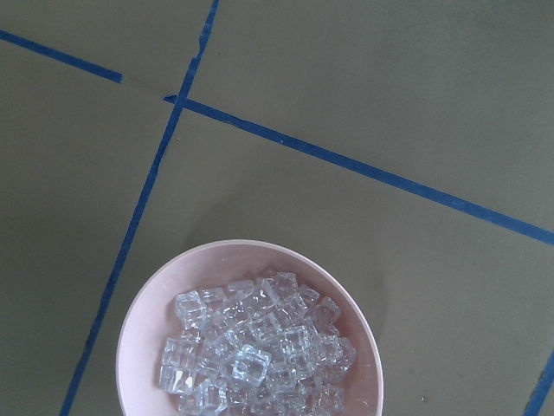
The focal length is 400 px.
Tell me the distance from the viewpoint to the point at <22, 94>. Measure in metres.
Roughly 0.442 m.
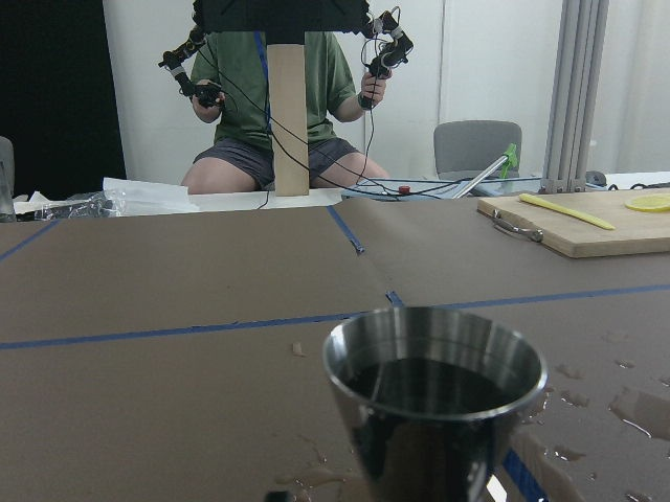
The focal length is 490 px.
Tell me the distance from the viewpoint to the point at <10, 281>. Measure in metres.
Roughly 0.479 m.
